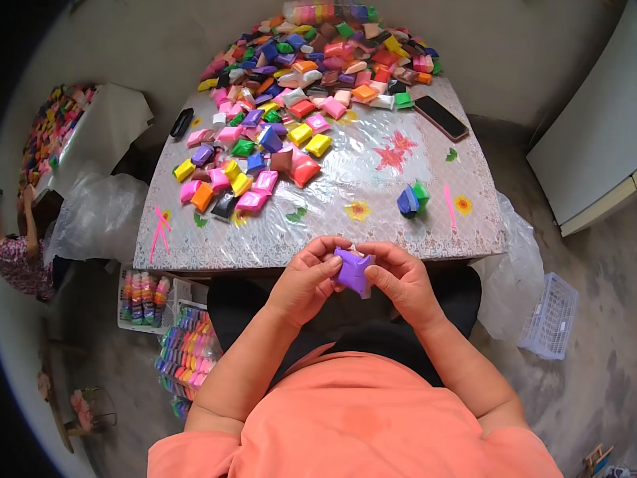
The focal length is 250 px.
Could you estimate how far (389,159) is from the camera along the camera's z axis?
52.2cm

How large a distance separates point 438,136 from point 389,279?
1.509 ft

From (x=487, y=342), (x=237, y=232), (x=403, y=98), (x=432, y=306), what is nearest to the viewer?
(x=432, y=306)

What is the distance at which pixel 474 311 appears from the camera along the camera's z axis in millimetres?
479

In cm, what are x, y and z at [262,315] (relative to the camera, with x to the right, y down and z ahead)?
(-7.6, 10.0, 30.7)

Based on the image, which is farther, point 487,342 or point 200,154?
point 487,342

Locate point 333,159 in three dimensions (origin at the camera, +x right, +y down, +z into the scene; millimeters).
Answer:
(31, -182, 539)

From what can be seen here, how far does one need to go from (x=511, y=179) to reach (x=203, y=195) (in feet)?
6.184

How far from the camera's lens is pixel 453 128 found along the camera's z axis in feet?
1.756

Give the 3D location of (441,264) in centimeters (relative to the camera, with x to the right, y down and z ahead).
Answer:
(31.2, 6.7, 57.1)

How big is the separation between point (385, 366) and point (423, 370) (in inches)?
3.08

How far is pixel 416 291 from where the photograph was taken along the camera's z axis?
276 millimetres

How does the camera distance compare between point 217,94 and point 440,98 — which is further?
point 217,94

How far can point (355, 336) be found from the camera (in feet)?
1.312

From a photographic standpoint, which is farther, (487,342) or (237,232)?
(487,342)

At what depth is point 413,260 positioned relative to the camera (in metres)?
0.290

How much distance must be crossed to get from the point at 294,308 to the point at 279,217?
0.804 ft

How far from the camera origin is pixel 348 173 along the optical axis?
51.9 cm

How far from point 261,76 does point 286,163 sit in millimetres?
329

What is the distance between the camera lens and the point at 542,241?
111.0 cm

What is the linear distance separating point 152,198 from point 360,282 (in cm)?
63.5

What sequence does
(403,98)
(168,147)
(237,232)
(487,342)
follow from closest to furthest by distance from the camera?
1. (237,232)
2. (403,98)
3. (168,147)
4. (487,342)

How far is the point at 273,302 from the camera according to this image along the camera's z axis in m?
0.309
